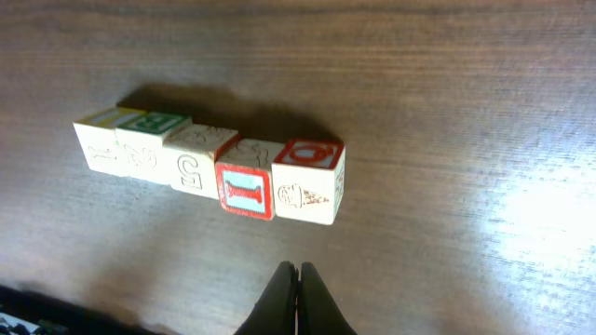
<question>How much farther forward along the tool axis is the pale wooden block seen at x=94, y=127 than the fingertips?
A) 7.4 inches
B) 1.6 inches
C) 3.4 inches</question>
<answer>C) 3.4 inches</answer>
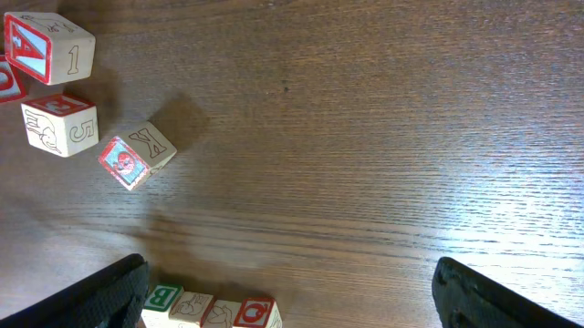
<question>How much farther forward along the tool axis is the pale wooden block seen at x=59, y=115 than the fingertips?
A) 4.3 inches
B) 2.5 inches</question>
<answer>A) 4.3 inches</answer>
